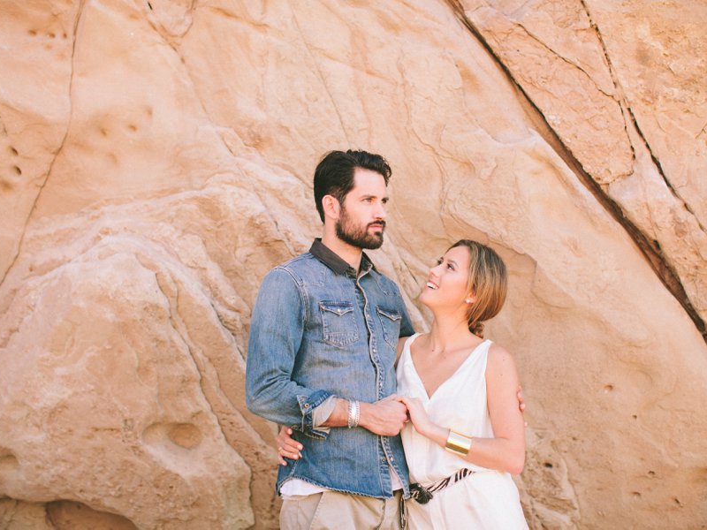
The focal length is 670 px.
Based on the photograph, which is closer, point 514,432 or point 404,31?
point 514,432

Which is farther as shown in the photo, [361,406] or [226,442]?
[226,442]

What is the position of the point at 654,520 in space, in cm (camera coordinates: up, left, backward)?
(-137, -162, -361)

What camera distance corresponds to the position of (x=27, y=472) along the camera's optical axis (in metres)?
3.17

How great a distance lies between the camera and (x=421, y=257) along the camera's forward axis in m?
3.91

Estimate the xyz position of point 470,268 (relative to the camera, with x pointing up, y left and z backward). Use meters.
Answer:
(-0.02, -0.50, -2.90)

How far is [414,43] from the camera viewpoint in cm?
394

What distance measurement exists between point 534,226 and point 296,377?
68.4 inches

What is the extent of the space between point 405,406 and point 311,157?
1729 millimetres

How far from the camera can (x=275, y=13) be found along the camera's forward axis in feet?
12.8

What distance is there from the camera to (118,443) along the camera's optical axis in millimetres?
3210

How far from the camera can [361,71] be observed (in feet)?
12.9

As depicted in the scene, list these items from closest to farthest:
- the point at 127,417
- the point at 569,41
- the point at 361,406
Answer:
the point at 361,406
the point at 127,417
the point at 569,41

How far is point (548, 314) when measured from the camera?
12.2 ft

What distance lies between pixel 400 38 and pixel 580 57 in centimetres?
103

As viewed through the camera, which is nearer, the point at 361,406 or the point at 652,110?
the point at 361,406

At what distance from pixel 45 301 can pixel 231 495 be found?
1.32 metres

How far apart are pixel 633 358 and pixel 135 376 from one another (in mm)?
2558

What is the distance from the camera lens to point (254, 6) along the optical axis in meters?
3.87

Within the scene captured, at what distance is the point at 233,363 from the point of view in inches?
134

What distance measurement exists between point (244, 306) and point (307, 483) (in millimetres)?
1210

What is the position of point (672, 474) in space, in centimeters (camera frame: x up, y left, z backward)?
(-111, -169, -357)

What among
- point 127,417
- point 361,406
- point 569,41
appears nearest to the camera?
point 361,406
